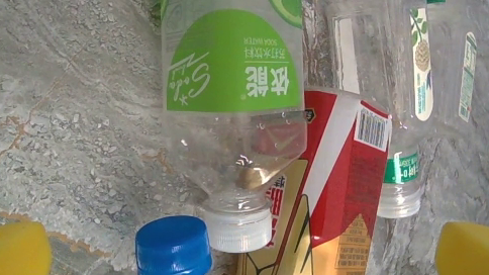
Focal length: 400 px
Operator: Is the blue-capped bottle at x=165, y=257 at a smaller or larger distance from the camera than the green-and-white label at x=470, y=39? Say closer or farther.
Robot: closer
Operator: To reach the white cap at x=236, y=232, which way would the green-and-white label need to slide across the image, right or left?
Robot: left
Operator: The green-and-white label is the target. Which way does the blue-capped bottle have to move in the image to reach it, right or left?
Robot: right
Operator: Ignoring horizontal offset, is the green-and-white label down or up from the blue-capped bottle in the frame?
Robot: up
Operator: Would the fingertips stop short of being level with the white cap at x=236, y=232 if the gripper moved 5.7 inches the way it points? Answer yes or no.
Robot: no
Operator: On the screen, to get to the white cap at x=236, y=232, which vertical direction does the green-and-white label need to take?
Robot: down
